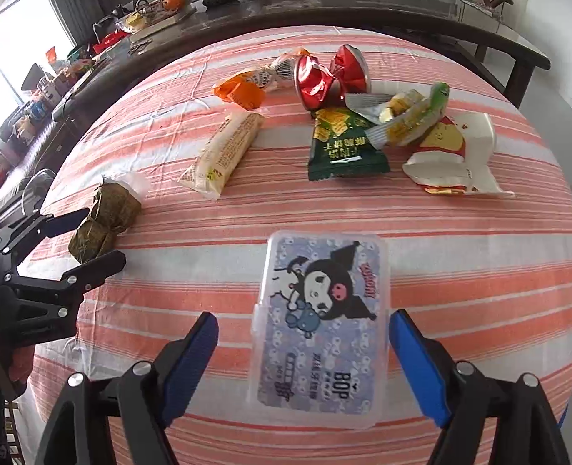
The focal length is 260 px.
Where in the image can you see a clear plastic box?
(323, 322)

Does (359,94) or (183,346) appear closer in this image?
(183,346)

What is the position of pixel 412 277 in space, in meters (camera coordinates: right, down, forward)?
(0.073, 0.026, 0.135)

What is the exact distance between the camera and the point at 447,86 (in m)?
0.142

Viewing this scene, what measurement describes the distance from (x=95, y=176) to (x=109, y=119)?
13.5cm

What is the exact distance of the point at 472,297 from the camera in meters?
0.122

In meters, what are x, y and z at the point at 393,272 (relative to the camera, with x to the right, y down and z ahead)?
(0.062, 0.023, 0.138)

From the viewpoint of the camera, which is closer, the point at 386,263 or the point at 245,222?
the point at 386,263

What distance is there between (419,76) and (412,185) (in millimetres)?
182

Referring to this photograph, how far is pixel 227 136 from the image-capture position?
177 millimetres

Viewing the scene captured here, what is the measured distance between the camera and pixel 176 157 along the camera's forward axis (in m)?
0.214

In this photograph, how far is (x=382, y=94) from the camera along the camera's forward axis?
6.98 inches

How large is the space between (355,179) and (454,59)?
88.1cm

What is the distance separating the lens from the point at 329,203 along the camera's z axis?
16.6 cm

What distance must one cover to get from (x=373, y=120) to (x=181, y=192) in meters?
0.156

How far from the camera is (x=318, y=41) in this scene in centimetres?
30.1

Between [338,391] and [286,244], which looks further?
[286,244]

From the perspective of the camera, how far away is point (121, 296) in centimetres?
15.7
